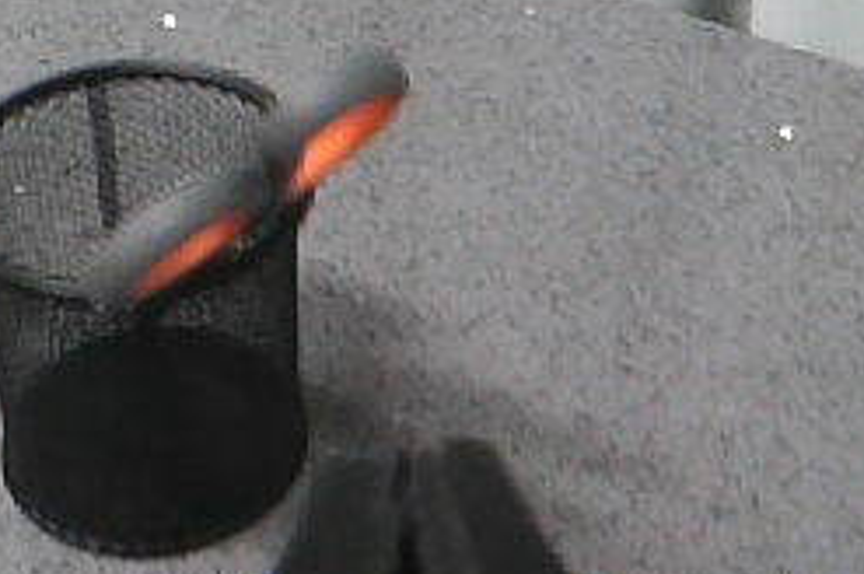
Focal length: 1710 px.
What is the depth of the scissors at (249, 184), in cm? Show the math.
Physical size ≈ 8.4 cm
Endpoints: (94, 299), (403, 70)
Size in the image = √((403 - 94)² + (299 - 70)²) = 385 px
Distance = focal length · physical size / size in the image = 1710 · 8.4 / 385 = 37.3 cm
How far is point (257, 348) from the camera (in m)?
0.403
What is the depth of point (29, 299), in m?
0.371
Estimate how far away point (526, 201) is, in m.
0.548
